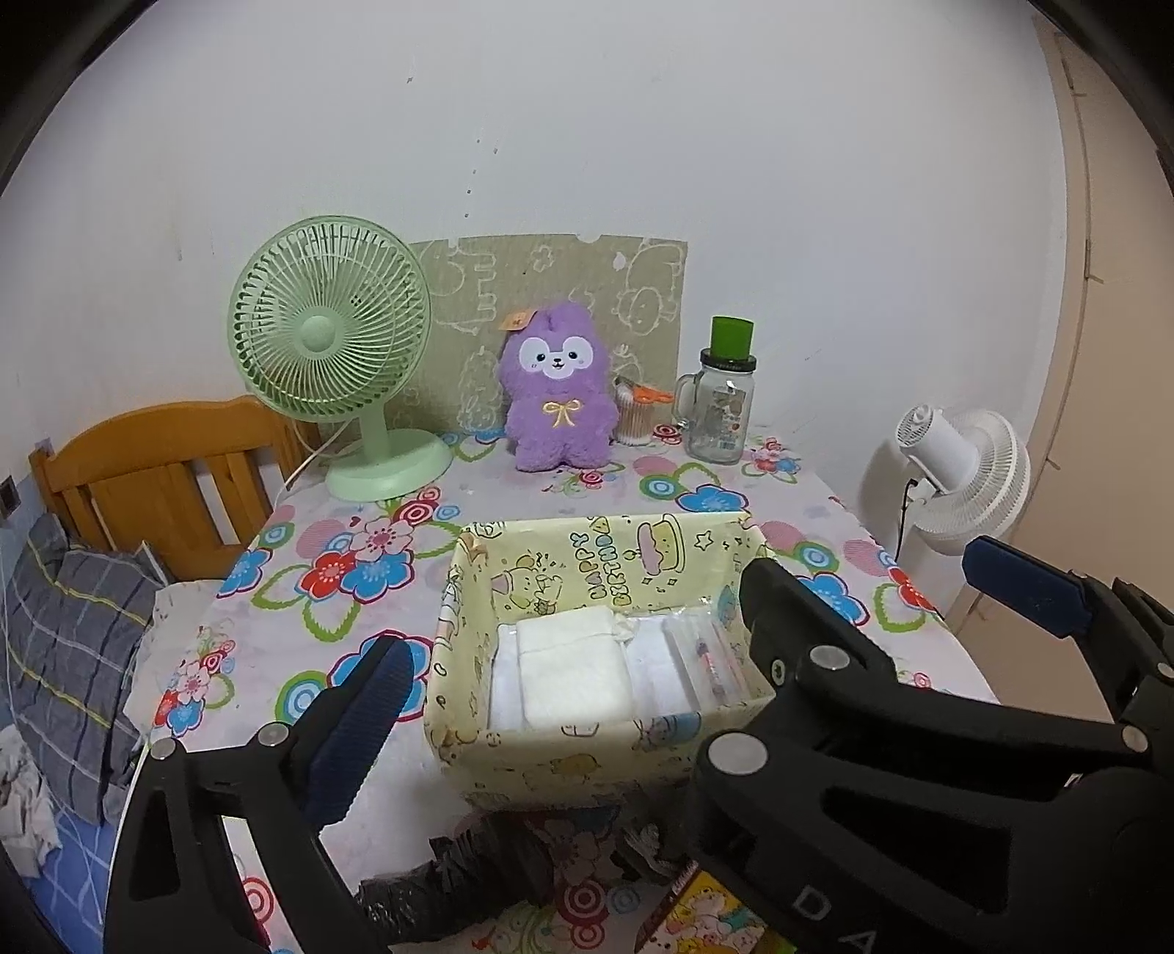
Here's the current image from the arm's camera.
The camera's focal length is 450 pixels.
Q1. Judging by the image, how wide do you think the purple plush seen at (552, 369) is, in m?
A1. 0.123

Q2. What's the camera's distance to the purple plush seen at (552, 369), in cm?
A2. 52.8

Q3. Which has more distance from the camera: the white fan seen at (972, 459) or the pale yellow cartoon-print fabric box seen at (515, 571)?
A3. white fan

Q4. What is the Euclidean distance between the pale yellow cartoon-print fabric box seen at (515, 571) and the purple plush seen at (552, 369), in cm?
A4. 31.1

